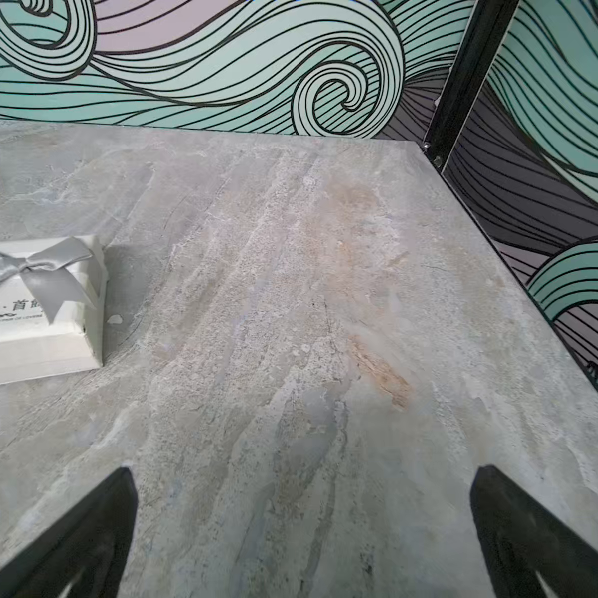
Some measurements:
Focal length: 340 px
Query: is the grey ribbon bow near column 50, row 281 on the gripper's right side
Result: No
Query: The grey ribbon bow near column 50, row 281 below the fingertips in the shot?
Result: No.
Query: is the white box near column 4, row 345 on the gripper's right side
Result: No
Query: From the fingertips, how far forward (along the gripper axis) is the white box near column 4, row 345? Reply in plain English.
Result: Looks like 7.1 centimetres.
